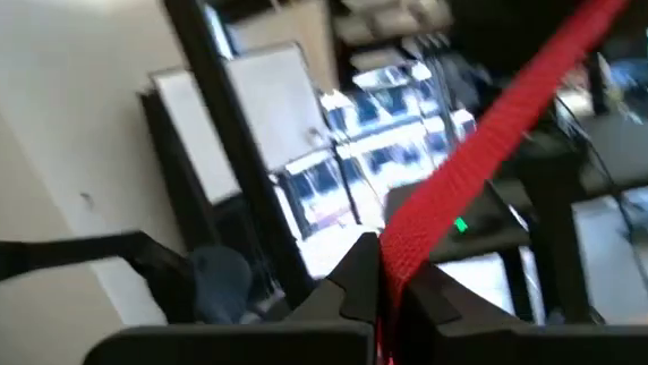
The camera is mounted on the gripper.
(1) What distance separates the surface at (232,252) from the camera?
a: 9.1 feet
b: 5.2 feet
Solution: b
(2) How far is the surface at (300,152) away from the surface at (160,168)?
a: 2.0 feet
b: 4.0 feet
Solution: b
(3) Estimate the real-world distance between the surface at (300,122) and the surface at (103,86).
a: 3.6 feet
b: 5.1 feet
Solution: b
(4) Looking at this photo, would you say the surface at (300,152) is nearer to the camera than the surface at (299,295)?
a: Yes
b: No
Solution: b
(5) I want to know how far the surface at (103,86) is from the camera.
a: 27.8 feet
b: 9.6 feet
c: 16.3 feet
d: 47.3 feet
Solution: b
(6) How far into the scene is the surface at (160,168), counting from the camera?
a: 5.3 feet
b: 41.1 feet
c: 20.8 feet
d: 10.5 feet
Solution: d
